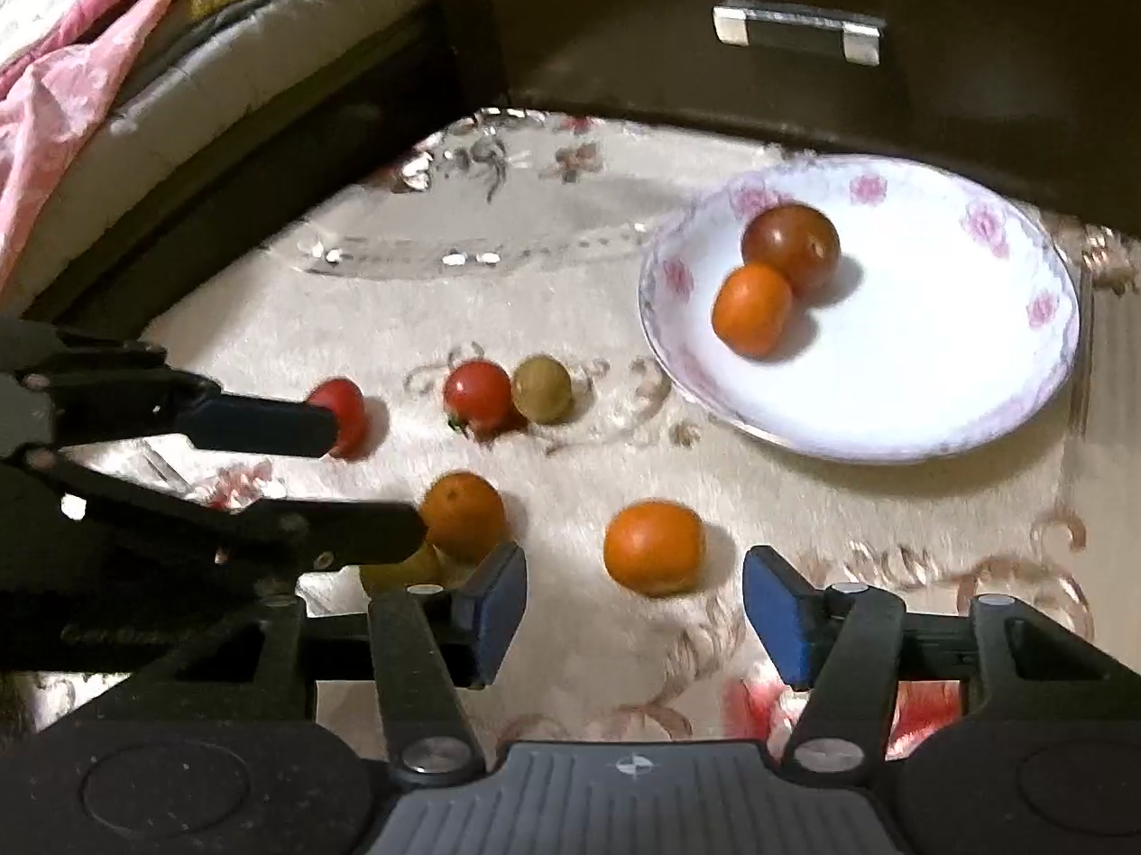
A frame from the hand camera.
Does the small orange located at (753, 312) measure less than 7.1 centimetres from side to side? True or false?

True.

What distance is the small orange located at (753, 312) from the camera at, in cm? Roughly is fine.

Around 25 centimetres.

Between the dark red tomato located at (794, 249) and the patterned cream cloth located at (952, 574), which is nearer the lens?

The patterned cream cloth.

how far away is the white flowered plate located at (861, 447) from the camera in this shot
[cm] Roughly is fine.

Around 21 centimetres.

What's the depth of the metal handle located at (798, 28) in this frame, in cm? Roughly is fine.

Around 29 centimetres.

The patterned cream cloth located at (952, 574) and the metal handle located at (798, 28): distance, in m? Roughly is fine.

Around 0.26 metres.

